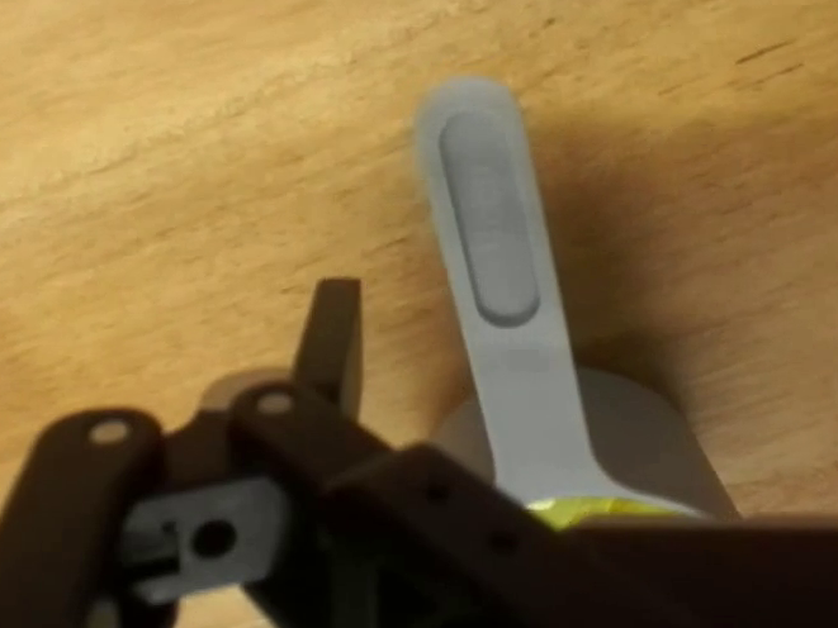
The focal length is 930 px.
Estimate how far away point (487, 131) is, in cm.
15.7
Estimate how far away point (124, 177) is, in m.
0.223
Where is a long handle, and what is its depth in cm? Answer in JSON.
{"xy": [474, 161], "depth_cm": 15.9}
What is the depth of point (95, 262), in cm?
23.3
